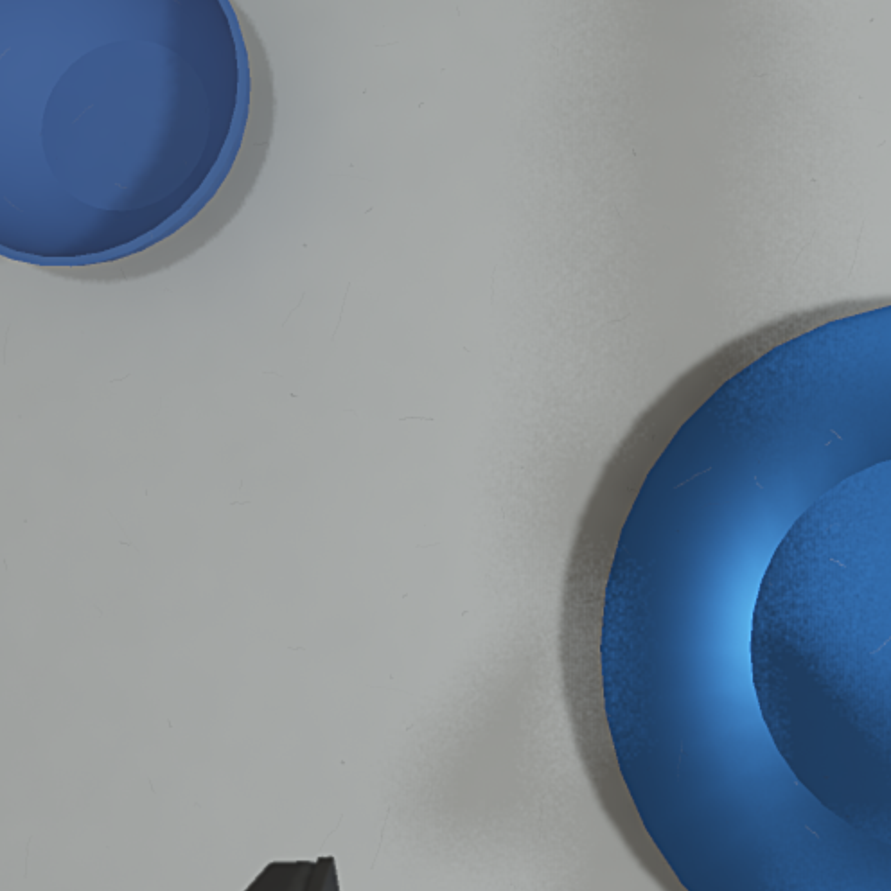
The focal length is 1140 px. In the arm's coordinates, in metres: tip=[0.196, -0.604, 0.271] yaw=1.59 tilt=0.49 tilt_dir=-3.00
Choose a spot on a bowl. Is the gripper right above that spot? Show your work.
Bowl: pixel (94, 94)
Spot straight below the gripper: (703, 638)
Error right in the picture: about -0.204 m
Error up in the picture: about 0.194 m
Picture right, in the arm's axes = (cos(yaw), sin(yaw)) = (cos(1.59), sin(1.59)) = (-0.019, 1.000)
Picture up, in the arm's axes = (-sin(yaw), cos(yaw)) = (-1.000, -0.019)
Move = error right * picture right + error up * picture up = -0.204 * (-0.019, 1.000) + 0.194 * (-1.000, -0.019) = (-0.190, -0.208) m
New position = tip + move = (0.196, -0.604) + (-0.190, -0.208) = (0.006, -0.812) m
Distance to move = sqrt((-0.190)^2 + (-0.208)^2) = 0.282 m
Lined up (within 0.02 m)? 0.282 >= 0.02, so no
